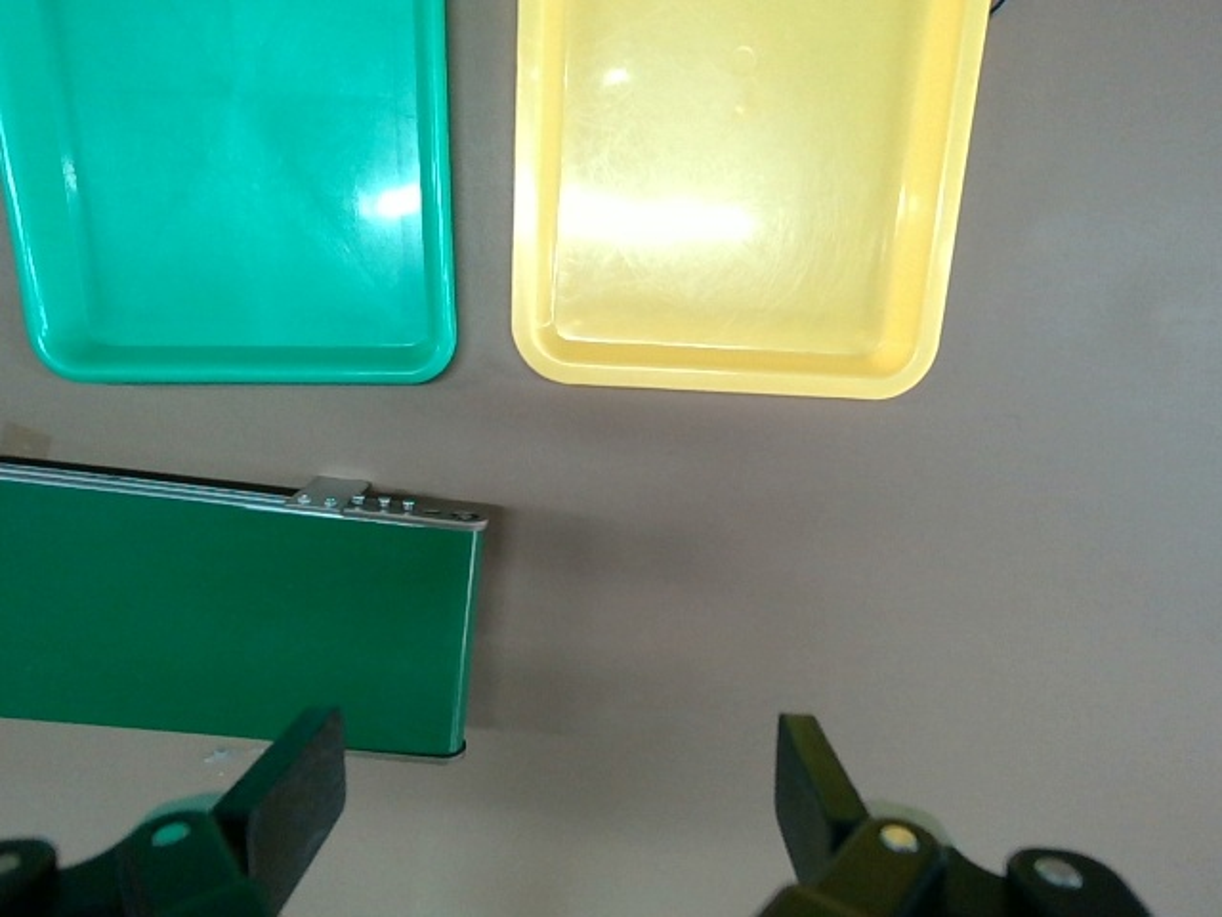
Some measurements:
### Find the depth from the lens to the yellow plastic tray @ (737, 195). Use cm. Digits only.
45.8

